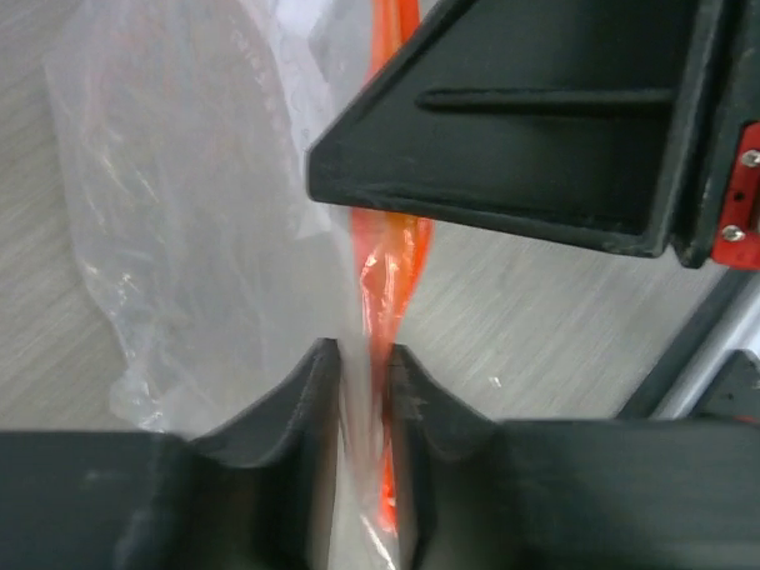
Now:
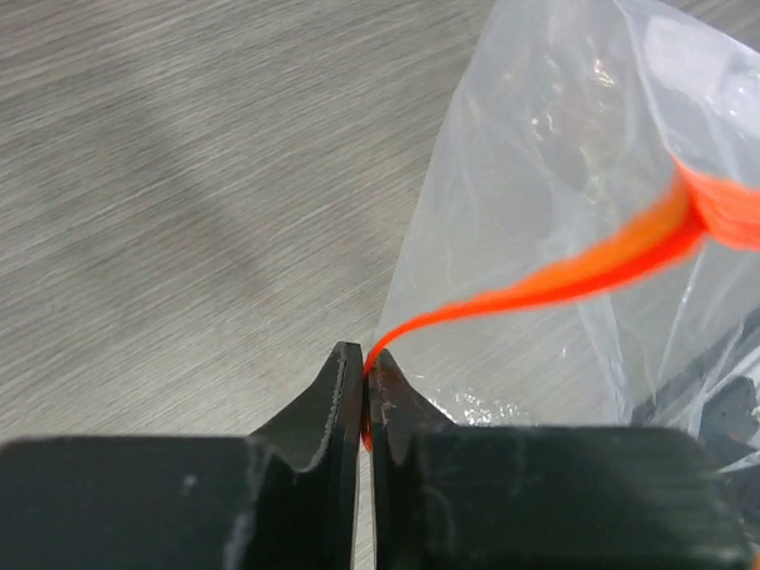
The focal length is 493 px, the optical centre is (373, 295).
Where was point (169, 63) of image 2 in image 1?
[25, 242]
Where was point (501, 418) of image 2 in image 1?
hidden
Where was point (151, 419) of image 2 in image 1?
hidden
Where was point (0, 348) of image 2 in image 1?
out of view
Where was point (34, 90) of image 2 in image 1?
out of view
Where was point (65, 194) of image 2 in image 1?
out of view
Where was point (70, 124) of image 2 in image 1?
out of view
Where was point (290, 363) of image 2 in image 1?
hidden
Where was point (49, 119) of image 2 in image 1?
out of view
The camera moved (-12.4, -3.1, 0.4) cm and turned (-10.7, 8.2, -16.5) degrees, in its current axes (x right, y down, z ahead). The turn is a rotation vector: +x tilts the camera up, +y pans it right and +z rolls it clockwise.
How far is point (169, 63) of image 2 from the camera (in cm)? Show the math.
Same point in image 1: (25, 242)
Lens distortion: small
Without the rotation = (25, 242) rotated by (10.7, -8.2, 16.5) degrees = (-69, 5)
Parallax in x = -69 − 169 = -238 px
Pixels from centre = -69 − 373 = -442 px
Depth = (focal length × move right − pixels from centre × move ahead) / parallax = (493 × (-12.4) − (-442) × 0.4) / (-238) = (-6113.2 − (-176.8)) / (-238) = -5936.4 / (-238) = 24.9 cm
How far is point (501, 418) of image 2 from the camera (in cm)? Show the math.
Same point in image 1: hidden, so can't triangulate
Estimated depth ≈ 37.0 cm
